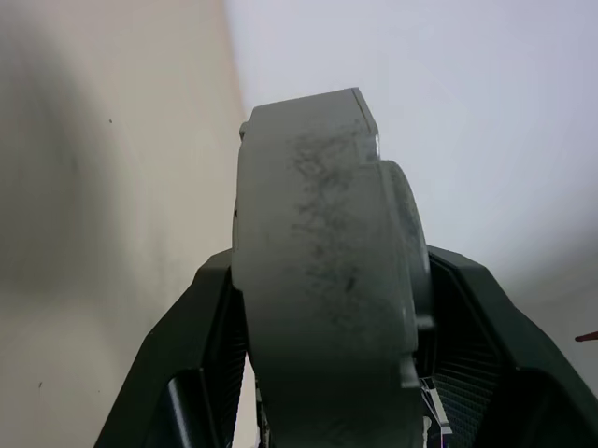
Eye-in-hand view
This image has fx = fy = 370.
Less than 20 cm between the lens and the spot at column 281, row 289?

Yes

Guess how far the spot at column 288, row 287 is from the lens. [centimeters]

Roughly 6.5 cm

How much is the distance from the spot at column 552, row 345 to the spot at column 288, row 287, in centimeters?

Roughly 4.6 cm

What's the depth to the spot at column 286, row 309, in centimeters?

Roughly 6.5 cm

